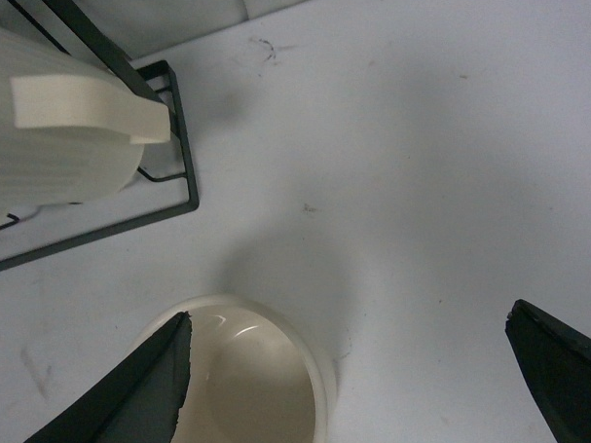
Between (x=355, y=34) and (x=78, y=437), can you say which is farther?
(x=355, y=34)

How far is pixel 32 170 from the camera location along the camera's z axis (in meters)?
0.155

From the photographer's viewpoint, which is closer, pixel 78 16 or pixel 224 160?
pixel 78 16

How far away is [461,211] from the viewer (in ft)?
0.815

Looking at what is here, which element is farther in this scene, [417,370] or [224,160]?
[224,160]

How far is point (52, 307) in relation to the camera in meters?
0.281

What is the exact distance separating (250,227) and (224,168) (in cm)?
5.1

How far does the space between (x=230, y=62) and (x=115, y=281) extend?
193 millimetres

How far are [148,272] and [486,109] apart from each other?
263mm

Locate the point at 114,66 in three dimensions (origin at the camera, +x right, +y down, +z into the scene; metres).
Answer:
(-0.098, -0.084, 0.211)

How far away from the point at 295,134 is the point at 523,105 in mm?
159

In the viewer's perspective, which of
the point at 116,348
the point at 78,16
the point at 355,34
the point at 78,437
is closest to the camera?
the point at 78,437

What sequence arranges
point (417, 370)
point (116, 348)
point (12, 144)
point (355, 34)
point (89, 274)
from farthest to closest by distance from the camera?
point (355, 34) → point (89, 274) → point (116, 348) → point (417, 370) → point (12, 144)

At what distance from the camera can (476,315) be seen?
0.228m

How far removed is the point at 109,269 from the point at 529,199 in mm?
290

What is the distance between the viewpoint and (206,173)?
29.1 cm

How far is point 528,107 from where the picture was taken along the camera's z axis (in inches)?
10.32

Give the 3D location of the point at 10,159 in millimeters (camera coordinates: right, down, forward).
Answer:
(-104, -23, 142)

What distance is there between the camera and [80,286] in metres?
0.281

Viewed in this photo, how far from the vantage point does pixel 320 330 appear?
24.2 centimetres

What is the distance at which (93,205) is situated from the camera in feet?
0.960

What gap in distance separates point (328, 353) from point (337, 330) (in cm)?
1.5

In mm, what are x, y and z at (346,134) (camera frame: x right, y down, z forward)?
(37, -62, 280)
